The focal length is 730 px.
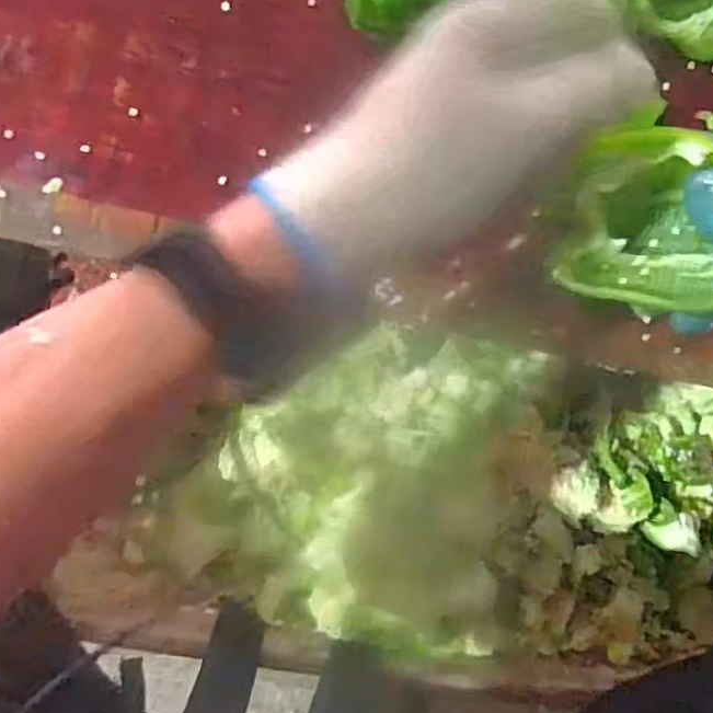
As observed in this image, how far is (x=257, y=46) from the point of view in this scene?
45.7 centimetres

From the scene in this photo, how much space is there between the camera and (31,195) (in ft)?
1.523

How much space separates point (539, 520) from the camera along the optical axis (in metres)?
0.496

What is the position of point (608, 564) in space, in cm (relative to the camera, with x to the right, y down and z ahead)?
(19.0, 15.6, 51.6)

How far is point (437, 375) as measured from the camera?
538mm

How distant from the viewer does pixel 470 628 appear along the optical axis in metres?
0.487

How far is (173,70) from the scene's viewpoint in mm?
462

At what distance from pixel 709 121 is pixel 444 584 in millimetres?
339

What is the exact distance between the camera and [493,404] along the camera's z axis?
52.2 cm

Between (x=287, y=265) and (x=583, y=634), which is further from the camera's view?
(x=583, y=634)

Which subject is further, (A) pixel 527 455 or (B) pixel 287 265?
(A) pixel 527 455

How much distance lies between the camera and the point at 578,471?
19.57 inches

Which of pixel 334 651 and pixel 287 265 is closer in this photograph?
pixel 287 265

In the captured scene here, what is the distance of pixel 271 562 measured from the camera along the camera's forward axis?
551mm

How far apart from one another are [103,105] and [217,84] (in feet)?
0.220

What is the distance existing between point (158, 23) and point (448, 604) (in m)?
0.406

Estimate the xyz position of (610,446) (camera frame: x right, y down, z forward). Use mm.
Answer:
(188, 67, 505)

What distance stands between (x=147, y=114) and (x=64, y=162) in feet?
0.179

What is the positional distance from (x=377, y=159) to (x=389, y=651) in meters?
0.343

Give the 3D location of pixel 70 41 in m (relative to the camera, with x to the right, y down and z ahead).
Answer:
(-0.162, -0.187, 0.473)

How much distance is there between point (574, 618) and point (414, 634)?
0.128 metres
